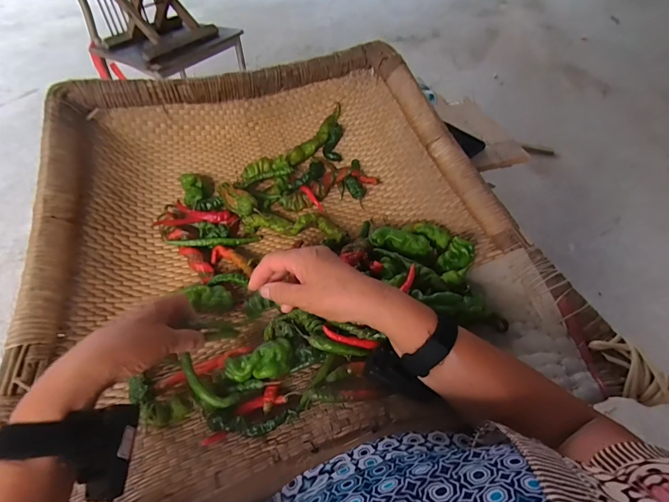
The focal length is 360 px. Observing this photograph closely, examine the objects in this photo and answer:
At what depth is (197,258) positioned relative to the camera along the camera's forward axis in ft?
1.651

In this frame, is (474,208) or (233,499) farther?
(474,208)

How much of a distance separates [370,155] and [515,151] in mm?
300

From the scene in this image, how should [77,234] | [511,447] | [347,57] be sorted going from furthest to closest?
[347,57] → [77,234] → [511,447]

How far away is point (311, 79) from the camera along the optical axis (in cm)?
63.5

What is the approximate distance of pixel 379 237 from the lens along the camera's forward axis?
19.65 inches

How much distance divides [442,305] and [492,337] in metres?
0.087

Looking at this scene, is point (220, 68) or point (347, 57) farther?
point (220, 68)

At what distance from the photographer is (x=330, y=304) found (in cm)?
33.4

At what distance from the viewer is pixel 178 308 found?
1.197ft

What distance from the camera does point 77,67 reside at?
1.942 metres

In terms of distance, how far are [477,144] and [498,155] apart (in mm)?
46

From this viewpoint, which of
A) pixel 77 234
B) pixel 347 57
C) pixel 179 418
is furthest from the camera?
pixel 347 57

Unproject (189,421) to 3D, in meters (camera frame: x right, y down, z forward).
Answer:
(-0.152, 0.179, 0.378)

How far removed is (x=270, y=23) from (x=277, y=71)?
6.777ft

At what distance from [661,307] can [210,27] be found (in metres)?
1.651

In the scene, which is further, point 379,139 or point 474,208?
point 379,139

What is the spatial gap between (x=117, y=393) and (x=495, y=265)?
487mm

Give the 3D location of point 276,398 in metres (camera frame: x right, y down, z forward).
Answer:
(-0.061, 0.155, 0.380)

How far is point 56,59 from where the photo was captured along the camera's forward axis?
202.8 cm

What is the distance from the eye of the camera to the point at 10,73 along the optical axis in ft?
6.360

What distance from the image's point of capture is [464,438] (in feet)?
1.099

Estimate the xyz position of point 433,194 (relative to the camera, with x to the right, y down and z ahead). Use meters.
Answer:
(0.155, -0.088, 0.563)
